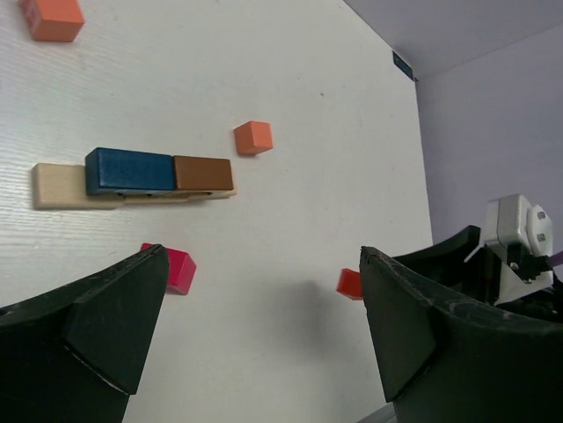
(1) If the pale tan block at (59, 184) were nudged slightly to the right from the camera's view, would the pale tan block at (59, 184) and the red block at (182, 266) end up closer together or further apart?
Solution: closer together
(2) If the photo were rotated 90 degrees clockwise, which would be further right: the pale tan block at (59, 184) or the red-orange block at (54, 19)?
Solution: the red-orange block
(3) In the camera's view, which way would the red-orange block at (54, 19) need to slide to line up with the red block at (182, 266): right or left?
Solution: right
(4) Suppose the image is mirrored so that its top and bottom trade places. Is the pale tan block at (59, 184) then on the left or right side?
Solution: left
